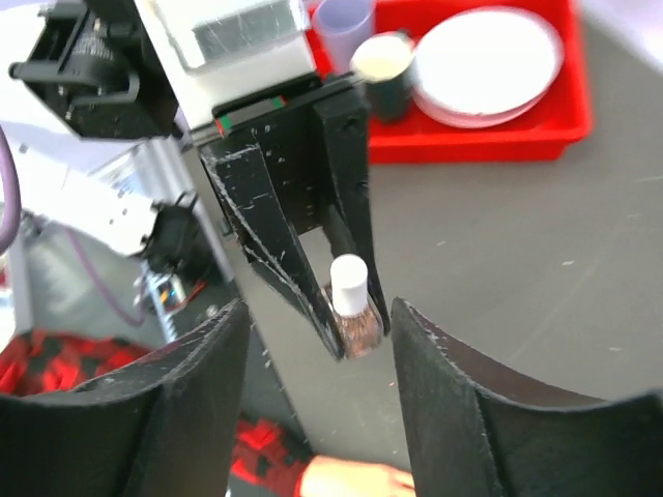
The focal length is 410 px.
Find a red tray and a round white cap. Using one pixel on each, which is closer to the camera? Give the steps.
Red tray: pixel (540, 135), depth ~ 50.8 cm
Round white cap: pixel (348, 271), depth ~ 17.3 cm
Comparison: 17.3 < 50.8
Closer to the camera: round white cap
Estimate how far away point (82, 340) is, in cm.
57.2
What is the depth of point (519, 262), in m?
0.534
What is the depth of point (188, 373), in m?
0.083
